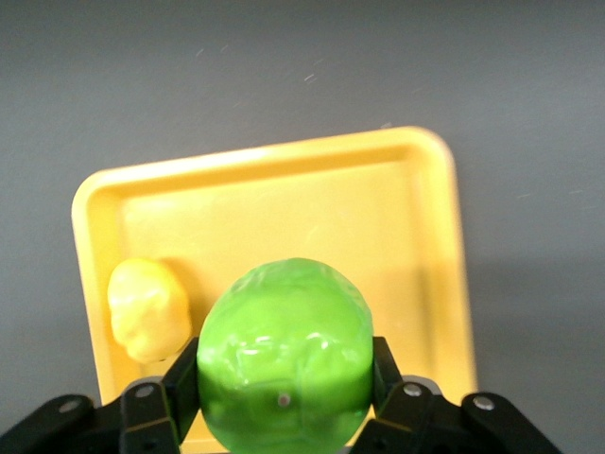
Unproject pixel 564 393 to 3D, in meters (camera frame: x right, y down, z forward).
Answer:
(0.231, 0.147, 0.322)

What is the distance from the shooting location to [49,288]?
1.156ft

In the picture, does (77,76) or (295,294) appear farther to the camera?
(77,76)

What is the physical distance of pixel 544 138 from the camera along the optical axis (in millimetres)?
314

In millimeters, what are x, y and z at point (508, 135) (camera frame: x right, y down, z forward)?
(177, -81, 316)

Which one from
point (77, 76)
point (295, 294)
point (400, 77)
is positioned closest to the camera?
point (295, 294)

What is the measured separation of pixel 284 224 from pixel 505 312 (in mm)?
212

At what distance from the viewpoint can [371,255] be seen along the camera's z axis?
0.33 metres

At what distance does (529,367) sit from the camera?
1.061 feet

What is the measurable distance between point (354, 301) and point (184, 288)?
239mm

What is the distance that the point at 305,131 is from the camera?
12.92 inches

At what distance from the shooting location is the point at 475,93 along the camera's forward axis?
0.32m

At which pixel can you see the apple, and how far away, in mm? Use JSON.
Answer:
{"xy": [283, 356], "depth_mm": 120}

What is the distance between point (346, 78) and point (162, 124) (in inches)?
6.83

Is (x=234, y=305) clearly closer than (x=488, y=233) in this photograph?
Yes

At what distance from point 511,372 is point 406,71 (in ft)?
0.93

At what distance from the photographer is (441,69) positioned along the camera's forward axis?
31.8 cm

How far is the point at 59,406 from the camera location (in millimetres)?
104
